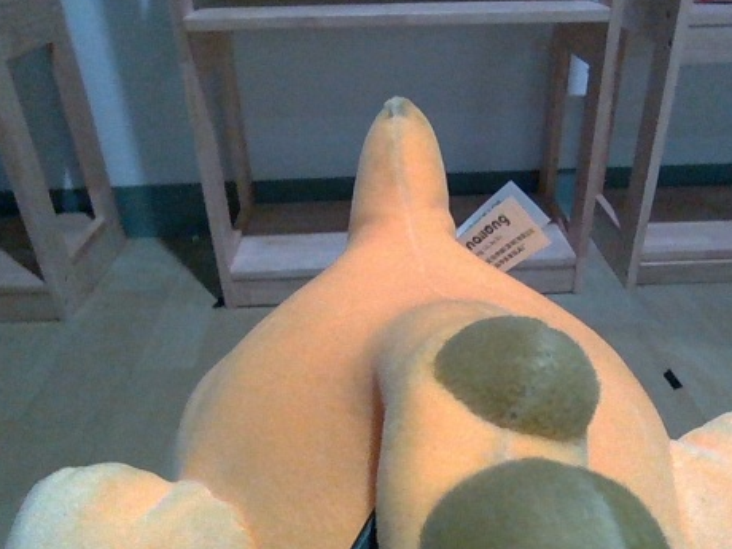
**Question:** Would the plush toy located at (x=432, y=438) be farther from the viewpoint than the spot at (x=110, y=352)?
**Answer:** Nope.

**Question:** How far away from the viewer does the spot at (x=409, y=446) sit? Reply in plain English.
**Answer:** Close to 7.5 cm.

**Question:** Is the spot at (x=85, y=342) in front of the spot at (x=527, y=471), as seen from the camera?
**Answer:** Nope.

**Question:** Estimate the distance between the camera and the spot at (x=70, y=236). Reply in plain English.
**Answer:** 118.0 cm or so.

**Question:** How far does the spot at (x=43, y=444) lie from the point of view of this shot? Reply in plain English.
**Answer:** Its depth is about 84.7 cm.

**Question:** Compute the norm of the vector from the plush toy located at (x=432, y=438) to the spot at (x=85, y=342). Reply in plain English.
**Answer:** Somewhere around 106.6 cm.

